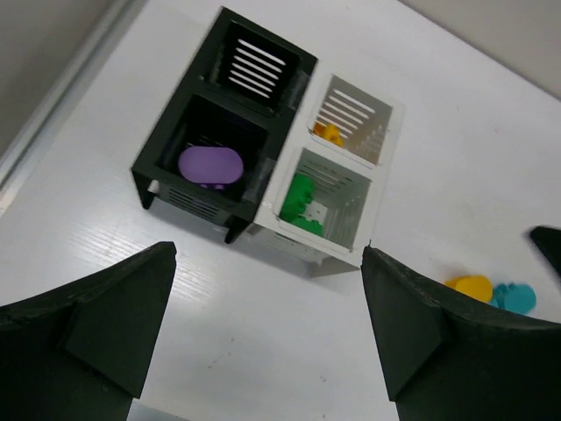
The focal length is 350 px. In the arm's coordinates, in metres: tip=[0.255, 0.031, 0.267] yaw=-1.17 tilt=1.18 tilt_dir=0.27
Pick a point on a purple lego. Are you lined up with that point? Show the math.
Purple lego: at (209, 165)
Where the gripper would land if lowered straight down: (206, 287)
Gap right in the picture ~ -0.012 m
Gap up in the picture ~ 0.112 m
Picture right, in the arm's axes = (cos(yaw), sin(yaw)) = (cos(-1.17), sin(-1.17)) = (0.390, -0.921)
Picture up, in the arm's axes = (-sin(yaw), cos(yaw)) = (0.921, 0.390)
Move = gap right * picture right + gap up * picture up = -0.012 * (0.390, -0.921) + 0.112 * (0.921, 0.390) = (0.098, 0.055) m
New position = tip + move = (0.255, 0.031) + (0.098, 0.055) = (0.353, 0.086) m
Length of the move = sqrt(0.098**2 + 0.055**2) = 0.112 m
Lined up (within 0.02 m)? 0.112 >= 0.02, so no
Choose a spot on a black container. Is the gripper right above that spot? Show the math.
Black container: at (161, 144)
Where the gripper would land if lowered straight down: (206, 287)
Gap right in the picture ~ -0.055 m
Gap up in the picture ~ 0.105 m
Picture right, in the arm's axes = (cos(yaw), sin(yaw)) = (cos(-1.17), sin(-1.17)) = (0.390, -0.921)
Picture up, in the arm's axes = (-sin(yaw), cos(yaw)) = (0.921, 0.390)
Move = gap right * picture right + gap up * picture up = -0.055 * (0.390, -0.921) + 0.105 * (0.921, 0.390) = (0.075, 0.092) m
New position = tip + move = (0.255, 0.031) + (0.075, 0.092) = (0.330, 0.123) m
Length of the move = sqrt(0.075**2 + 0.092**2) = 0.119 m
Lined up (within 0.02 m)? 0.119 >= 0.02, so no
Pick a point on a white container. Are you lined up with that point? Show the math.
White container: at (372, 139)
Where the gripper would land if lowered straight down: (206, 287)
Gap right in the picture ~ 0.158 m
Gap up in the picture ~ 0.156 m
Picture right, in the arm's axes = (cos(yaw), sin(yaw)) = (cos(-1.17), sin(-1.17)) = (0.390, -0.921)
Picture up, in the arm's axes = (-sin(yaw), cos(yaw)) = (0.921, 0.390)
Move = gap right * picture right + gap up * picture up = 0.158 * (0.390, -0.921) + 0.156 * (0.921, 0.390) = (0.205, -0.085) m
New position = tip + move = (0.255, 0.031) + (0.205, -0.085) = (0.460, -0.054) m
Length of the move = sqrt(0.205**2 + (-0.085)**2) = 0.222 m
Lined up (within 0.02 m)? 0.222 >= 0.02, so no
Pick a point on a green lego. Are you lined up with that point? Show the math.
Green lego: at (302, 201)
Where the gripper would land if lowered straight down: (206, 287)
Gap right in the picture ~ 0.085 m
Gap up in the picture ~ 0.086 m
Picture right, in the arm's axes = (cos(yaw), sin(yaw)) = (cos(-1.17), sin(-1.17)) = (0.390, -0.921)
Picture up, in the arm's axes = (-sin(yaw), cos(yaw)) = (0.921, 0.390)
Move = gap right * picture right + gap up * picture up = 0.085 * (0.390, -0.921) + 0.086 * (0.921, 0.390) = (0.112, -0.045) m
New position = tip + move = (0.255, 0.031) + (0.112, -0.045) = (0.367, -0.014) m
Length of the move = sqrt(0.112**2 + (-0.045)**2) = 0.121 m
Lined up (within 0.02 m)? 0.121 >= 0.02, so no
